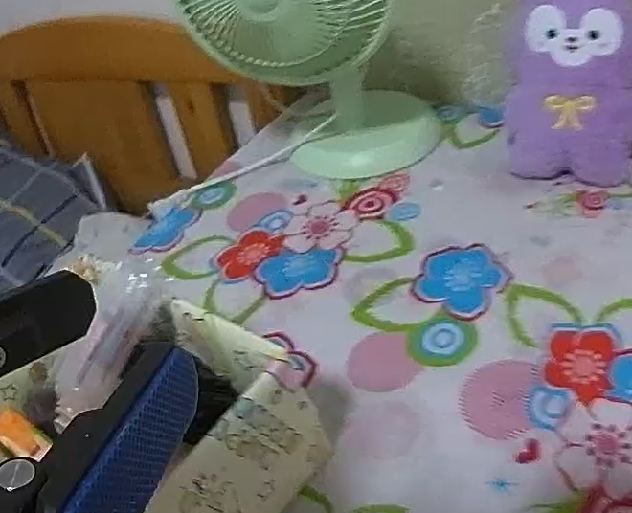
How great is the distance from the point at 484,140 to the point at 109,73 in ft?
2.153

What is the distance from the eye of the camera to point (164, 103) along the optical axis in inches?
37.62

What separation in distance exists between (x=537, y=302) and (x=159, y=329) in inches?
10.62

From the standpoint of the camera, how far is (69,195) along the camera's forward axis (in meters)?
1.041

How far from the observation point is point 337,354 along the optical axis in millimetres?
423

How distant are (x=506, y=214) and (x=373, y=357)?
0.190 m

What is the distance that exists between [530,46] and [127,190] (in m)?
0.845

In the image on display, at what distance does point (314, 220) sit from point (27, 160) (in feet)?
2.710

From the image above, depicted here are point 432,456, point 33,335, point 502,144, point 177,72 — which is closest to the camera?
point 33,335

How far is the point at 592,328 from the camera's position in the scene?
1.260 ft

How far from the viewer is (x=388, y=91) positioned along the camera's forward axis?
692 mm

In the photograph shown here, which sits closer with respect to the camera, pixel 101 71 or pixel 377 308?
pixel 377 308

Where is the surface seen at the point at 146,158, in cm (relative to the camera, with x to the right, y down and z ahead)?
(-31.2, -16.9, 103.1)

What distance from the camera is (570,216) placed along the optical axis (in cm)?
48.1

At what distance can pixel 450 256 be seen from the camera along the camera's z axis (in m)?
0.477

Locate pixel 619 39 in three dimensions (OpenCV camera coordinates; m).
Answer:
(0.274, -0.197, 0.461)

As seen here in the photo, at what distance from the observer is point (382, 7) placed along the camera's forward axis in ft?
1.503

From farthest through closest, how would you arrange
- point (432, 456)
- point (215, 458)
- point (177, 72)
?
point (177, 72) > point (432, 456) > point (215, 458)

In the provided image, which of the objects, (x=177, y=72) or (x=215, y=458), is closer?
(x=215, y=458)

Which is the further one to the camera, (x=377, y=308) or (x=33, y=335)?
(x=377, y=308)

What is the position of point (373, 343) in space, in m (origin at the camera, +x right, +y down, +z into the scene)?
(0.041, 0.063, 0.423)

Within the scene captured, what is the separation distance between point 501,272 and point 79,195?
0.855 meters

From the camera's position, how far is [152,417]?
3.92 inches
